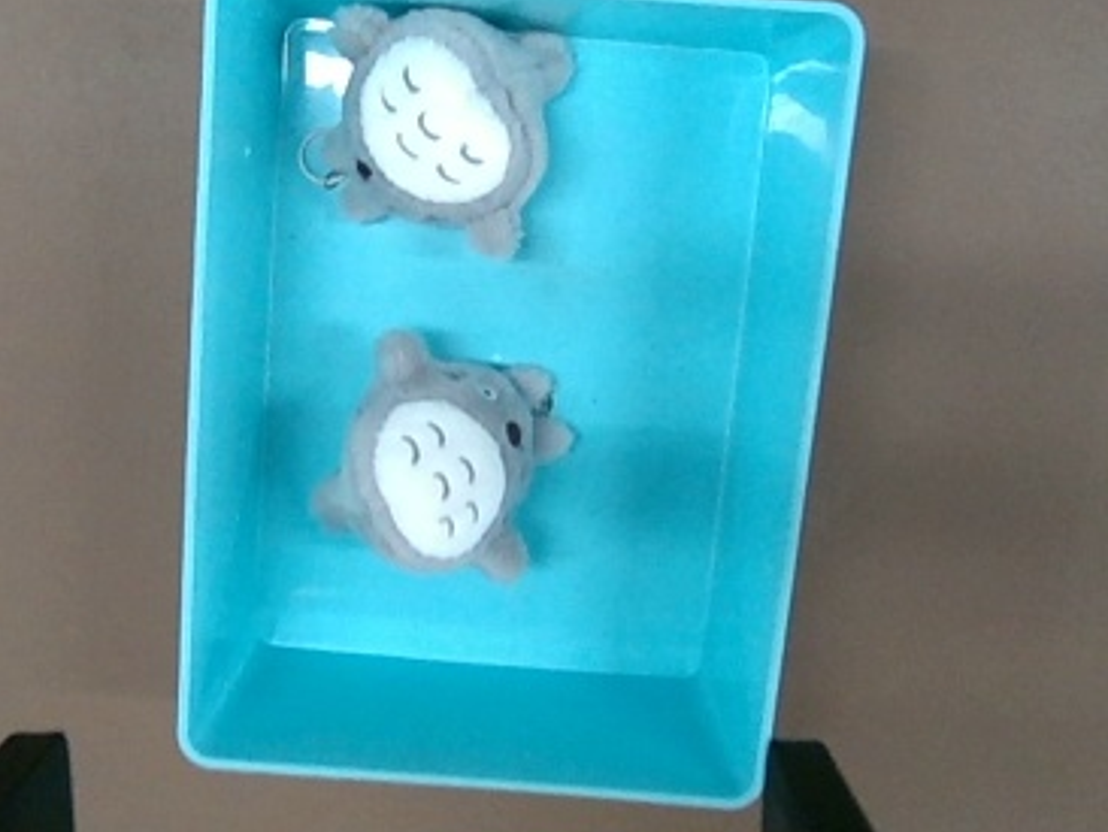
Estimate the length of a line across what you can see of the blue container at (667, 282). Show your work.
True size ≈ 24.4 cm
Edges: (193, 358), (811, 408)
Size in the image = √((811 − 193)² + (408 − 358)²) = 620 px
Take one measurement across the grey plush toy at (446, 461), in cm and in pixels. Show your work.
True size ≈ 9.5 cm
Edges: (407, 568), (483, 364)
Size in the image = √((483 − 407)² + (568 − 364)²) = 218 px
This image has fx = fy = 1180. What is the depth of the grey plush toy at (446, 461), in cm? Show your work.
Distance = focal length × true size ÷ size in the image = 1180 × 9.5 ÷ 218 = 51.4 cm
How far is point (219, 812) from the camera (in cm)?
59.4
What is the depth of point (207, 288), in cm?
45.6
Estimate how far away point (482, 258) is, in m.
0.545
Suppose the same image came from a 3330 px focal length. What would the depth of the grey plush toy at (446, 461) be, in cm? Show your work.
Distance = focal length × true size ÷ size in the image = 3330 × 9.5 ÷ 218 = 145.1 cm
